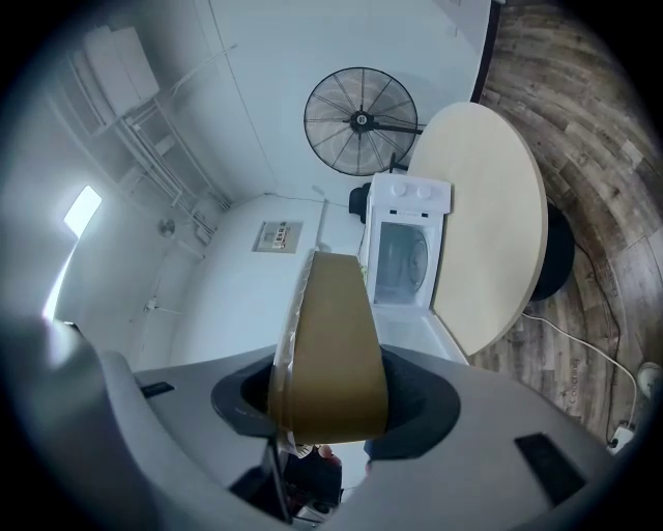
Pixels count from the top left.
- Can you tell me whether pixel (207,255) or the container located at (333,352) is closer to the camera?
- The container located at (333,352).
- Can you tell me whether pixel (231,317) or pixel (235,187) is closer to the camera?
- Pixel (231,317).
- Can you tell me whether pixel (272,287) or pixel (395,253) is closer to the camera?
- Pixel (395,253).
